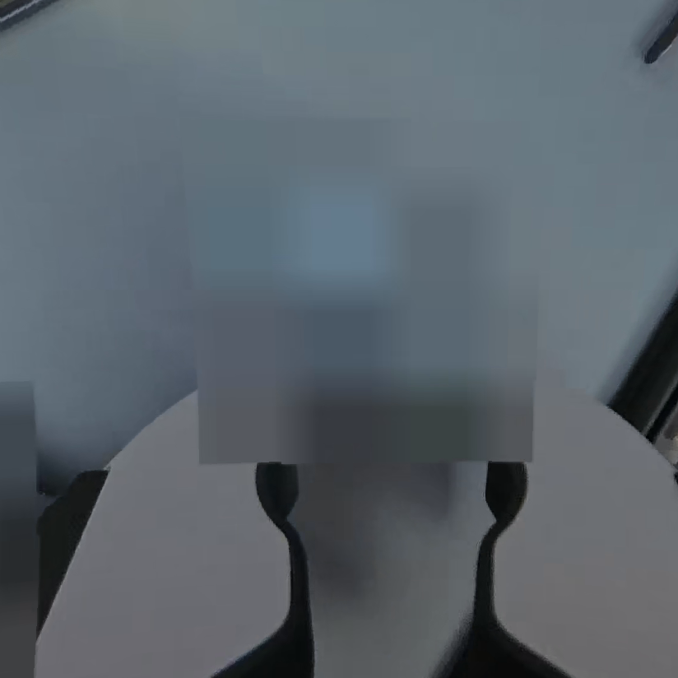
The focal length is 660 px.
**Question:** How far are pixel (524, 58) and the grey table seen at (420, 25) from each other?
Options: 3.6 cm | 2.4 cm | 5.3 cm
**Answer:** 2.4 cm

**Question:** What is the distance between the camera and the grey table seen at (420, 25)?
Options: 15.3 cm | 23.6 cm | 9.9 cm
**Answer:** 15.3 cm

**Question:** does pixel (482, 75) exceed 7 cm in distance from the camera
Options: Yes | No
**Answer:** Yes

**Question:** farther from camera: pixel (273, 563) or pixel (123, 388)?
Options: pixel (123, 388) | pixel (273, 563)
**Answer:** pixel (123, 388)

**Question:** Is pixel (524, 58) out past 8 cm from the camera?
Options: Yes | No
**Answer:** Yes

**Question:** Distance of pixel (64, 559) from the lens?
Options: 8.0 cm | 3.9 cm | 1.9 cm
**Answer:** 8.0 cm

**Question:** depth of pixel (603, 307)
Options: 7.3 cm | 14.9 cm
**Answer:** 14.9 cm

